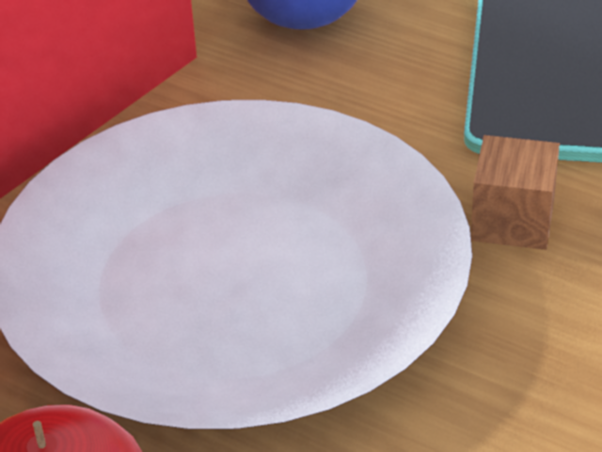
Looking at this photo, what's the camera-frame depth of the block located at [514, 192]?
607 mm
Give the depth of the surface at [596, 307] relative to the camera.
597 mm
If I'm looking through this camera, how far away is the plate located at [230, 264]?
618 mm
